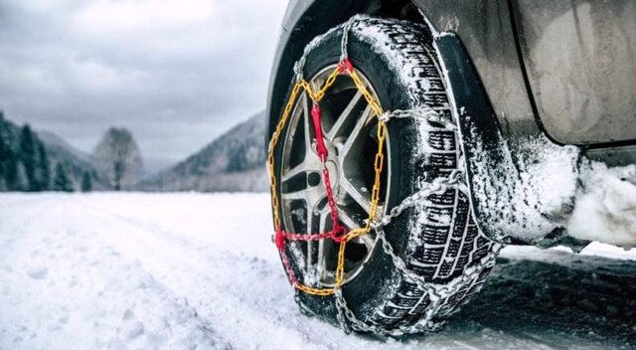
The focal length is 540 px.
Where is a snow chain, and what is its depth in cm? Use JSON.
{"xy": [375, 199], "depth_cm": 116.0}
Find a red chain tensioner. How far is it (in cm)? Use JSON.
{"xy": [322, 154], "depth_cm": 133.8}
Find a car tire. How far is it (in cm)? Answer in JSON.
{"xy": [411, 168], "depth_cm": 106.9}
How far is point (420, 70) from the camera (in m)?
1.09
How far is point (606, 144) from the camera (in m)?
0.83
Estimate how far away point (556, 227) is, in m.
0.89
